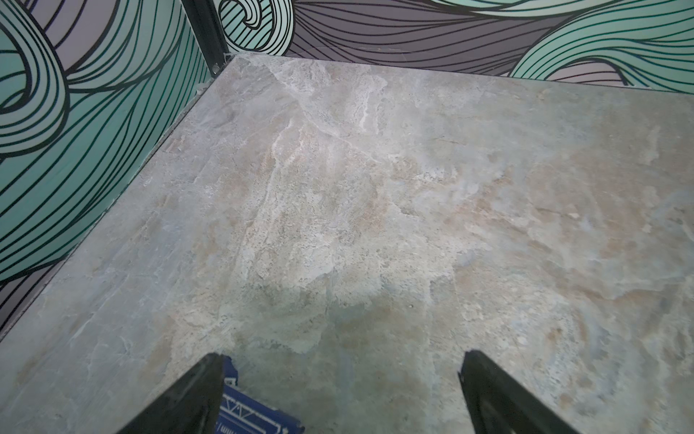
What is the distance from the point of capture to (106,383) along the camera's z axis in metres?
0.140

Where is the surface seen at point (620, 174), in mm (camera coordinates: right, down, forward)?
(262, -42, 229)

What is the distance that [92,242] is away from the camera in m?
0.191

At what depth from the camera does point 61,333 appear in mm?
154

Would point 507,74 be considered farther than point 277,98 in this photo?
Yes

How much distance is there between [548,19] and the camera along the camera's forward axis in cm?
29.0

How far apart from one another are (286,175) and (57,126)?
0.210m

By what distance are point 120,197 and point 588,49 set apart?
0.544 m

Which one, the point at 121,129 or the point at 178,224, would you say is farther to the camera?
the point at 121,129

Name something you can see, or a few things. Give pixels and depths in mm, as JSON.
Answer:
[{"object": "flat dark blue card box", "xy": [255, 413], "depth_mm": 123}]

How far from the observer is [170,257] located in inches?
7.18

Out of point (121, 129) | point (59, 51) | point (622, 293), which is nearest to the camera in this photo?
point (622, 293)

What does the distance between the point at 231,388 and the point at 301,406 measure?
0.038 meters

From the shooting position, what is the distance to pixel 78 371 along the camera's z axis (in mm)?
143

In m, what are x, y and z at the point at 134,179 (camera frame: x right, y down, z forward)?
(-0.198, -0.037, 0.231)

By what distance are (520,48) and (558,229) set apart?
24.9 cm

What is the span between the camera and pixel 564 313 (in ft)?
0.529

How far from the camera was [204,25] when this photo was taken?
0.352m
